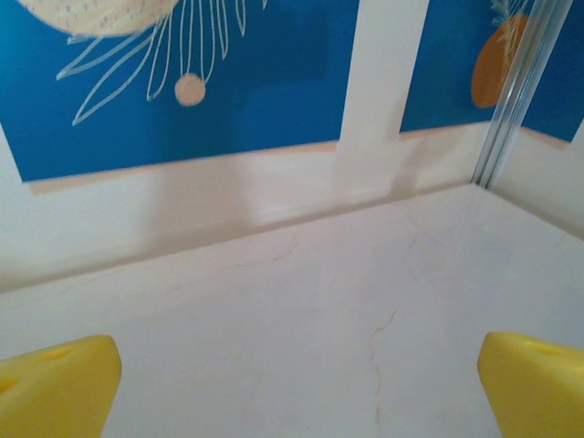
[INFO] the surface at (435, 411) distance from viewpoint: 33 centimetres
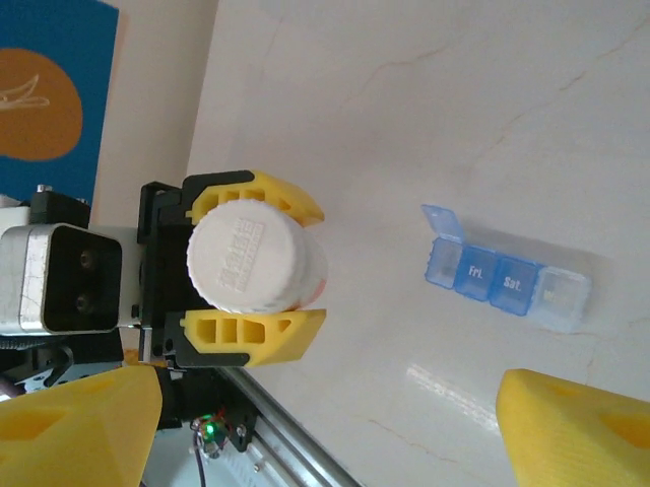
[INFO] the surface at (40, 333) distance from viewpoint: 15 centimetres
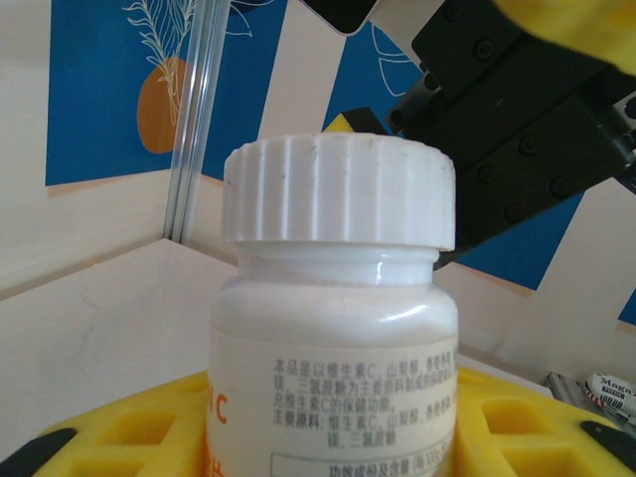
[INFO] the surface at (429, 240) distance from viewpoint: 6 centimetres
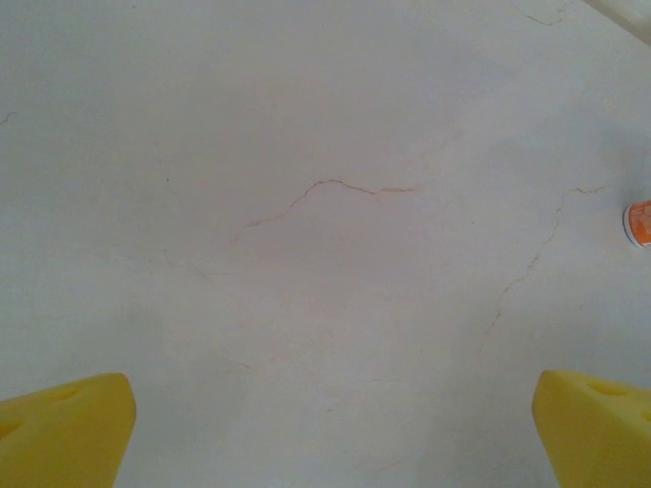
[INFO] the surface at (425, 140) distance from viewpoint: 28 centimetres
